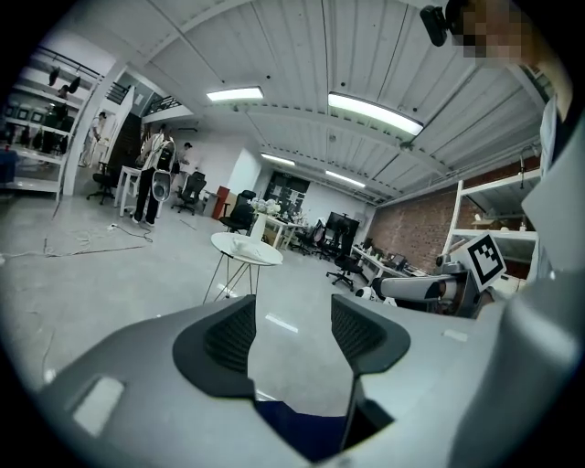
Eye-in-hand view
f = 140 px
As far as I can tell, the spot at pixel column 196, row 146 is 372 centimetres from the camera.
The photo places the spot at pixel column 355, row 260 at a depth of 281 centimetres.
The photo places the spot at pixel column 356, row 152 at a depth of 280 centimetres.
